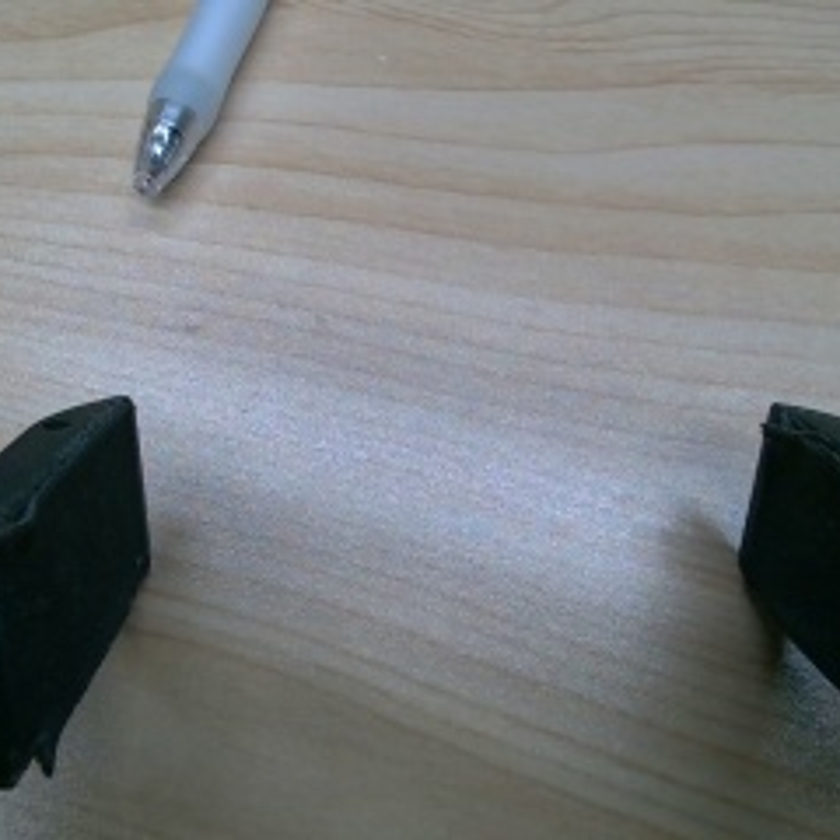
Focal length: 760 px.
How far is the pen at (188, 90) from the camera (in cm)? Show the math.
Actual span ≈ 1.1 cm
Edges: (157, 76), (221, 105)
Span in pixels = √((221 − 157)² + (105 − 76)²) = 70 px
Depth = focal length × actual span ÷ span in pixels = 760 × 1.1 ÷ 70 = 11.9 cm
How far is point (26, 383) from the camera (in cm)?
11.3
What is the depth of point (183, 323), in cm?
11.8
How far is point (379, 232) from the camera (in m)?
0.127
